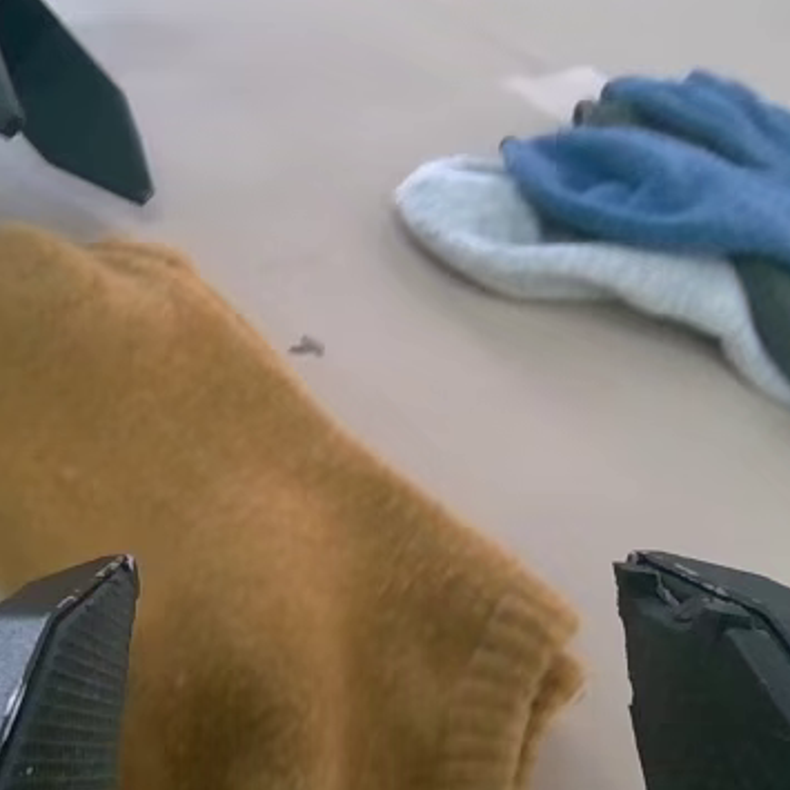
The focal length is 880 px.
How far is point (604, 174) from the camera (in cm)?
26.5
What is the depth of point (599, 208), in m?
0.239
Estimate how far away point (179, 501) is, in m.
0.161
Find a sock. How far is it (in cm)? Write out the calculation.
Location: (463, 208)
Endpoints: (401, 187), (757, 340)
Span in the image = sqrt((757 - 401)^2 + (340 - 187)^2) = 387 px
Real span ≈ 11.1 cm
Depth = focal length * real span / span in the image = 880 * 11.1 / 387 = 25.2 cm
